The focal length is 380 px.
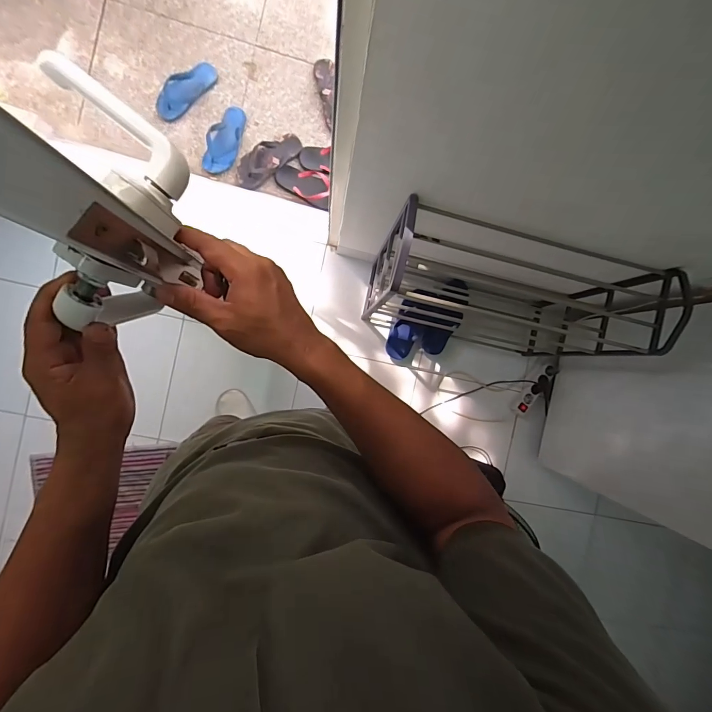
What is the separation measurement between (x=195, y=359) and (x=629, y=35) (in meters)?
1.323

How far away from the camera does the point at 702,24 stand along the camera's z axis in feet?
1.756

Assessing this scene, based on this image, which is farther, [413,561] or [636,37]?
[636,37]

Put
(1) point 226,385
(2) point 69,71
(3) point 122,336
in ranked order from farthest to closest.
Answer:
(1) point 226,385
(3) point 122,336
(2) point 69,71

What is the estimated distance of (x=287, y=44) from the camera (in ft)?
4.504

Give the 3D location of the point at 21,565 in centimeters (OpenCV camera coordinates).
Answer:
(-26.0, 16.4, 30.4)

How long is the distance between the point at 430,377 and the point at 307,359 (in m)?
1.077

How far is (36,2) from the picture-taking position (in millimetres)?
1362

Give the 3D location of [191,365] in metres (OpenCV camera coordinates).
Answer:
(-0.551, 0.035, 1.308)

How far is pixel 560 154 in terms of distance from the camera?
78.0cm

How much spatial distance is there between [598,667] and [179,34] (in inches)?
73.36

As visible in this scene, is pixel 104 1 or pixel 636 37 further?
pixel 104 1

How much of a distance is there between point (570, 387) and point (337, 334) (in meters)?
0.797

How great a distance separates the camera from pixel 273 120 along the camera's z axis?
139.5 cm

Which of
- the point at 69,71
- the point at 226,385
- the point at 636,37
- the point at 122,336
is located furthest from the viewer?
the point at 226,385

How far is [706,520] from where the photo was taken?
721 millimetres

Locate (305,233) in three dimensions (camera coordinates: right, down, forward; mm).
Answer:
(-169, -422, 1345)

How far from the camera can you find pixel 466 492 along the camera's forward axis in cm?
34.0

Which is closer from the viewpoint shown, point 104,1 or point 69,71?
point 69,71

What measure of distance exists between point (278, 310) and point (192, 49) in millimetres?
1538

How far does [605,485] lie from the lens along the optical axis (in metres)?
1.150

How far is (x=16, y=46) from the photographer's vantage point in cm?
136.9

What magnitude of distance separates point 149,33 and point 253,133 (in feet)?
1.484
